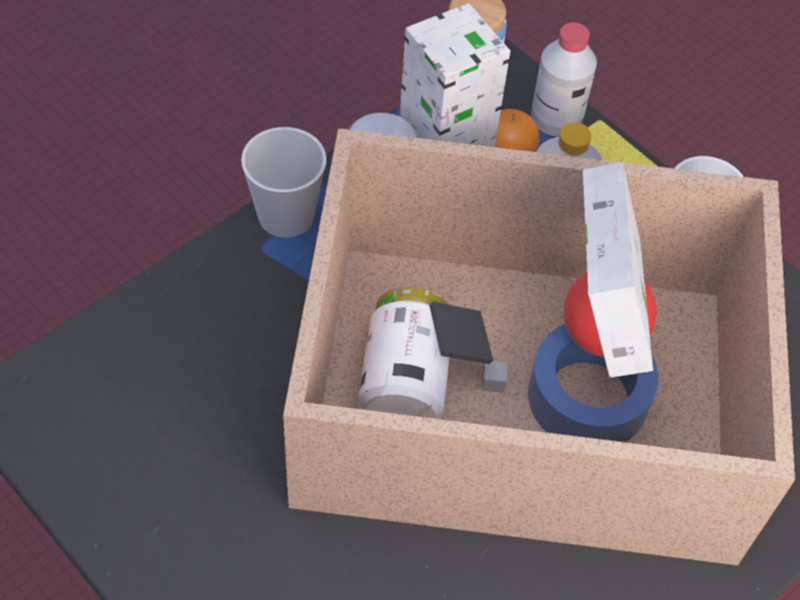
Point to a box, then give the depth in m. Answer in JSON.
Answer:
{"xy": [454, 78], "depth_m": 1.190}

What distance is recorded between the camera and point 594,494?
1.07 meters

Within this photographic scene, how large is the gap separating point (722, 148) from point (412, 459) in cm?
137.8

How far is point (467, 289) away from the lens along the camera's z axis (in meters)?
1.30

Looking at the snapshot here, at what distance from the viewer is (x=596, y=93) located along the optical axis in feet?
7.61

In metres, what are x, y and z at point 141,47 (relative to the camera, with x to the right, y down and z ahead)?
(-0.461, -0.451, 2.332)

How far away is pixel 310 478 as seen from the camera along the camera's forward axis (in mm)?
1110

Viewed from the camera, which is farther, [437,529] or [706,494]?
[437,529]

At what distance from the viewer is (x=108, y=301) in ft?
4.19

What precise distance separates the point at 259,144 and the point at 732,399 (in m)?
0.52

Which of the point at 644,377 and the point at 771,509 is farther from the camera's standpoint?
the point at 644,377

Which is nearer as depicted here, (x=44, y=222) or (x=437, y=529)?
(x=437, y=529)

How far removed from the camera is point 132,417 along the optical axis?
120.8cm

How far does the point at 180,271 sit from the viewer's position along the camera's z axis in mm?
1301

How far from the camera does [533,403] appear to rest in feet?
3.98

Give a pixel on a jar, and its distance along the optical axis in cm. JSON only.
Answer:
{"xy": [404, 357], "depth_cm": 116.2}

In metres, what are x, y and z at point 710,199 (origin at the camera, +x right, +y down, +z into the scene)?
(0.283, -0.091, 1.190)

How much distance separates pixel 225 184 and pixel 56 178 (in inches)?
10.96

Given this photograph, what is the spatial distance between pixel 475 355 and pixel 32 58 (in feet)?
4.64
